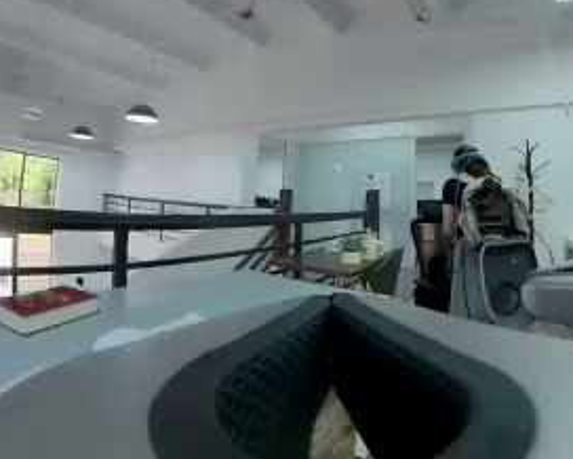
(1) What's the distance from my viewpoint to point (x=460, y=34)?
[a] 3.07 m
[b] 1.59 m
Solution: [a]
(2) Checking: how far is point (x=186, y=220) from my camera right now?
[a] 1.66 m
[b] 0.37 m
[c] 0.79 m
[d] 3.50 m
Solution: [a]
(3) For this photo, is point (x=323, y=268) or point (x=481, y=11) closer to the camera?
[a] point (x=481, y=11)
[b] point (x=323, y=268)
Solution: [b]
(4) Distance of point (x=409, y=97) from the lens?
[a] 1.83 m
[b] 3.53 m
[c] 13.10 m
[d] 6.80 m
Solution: [b]
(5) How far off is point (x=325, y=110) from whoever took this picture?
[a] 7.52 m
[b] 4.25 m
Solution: [b]
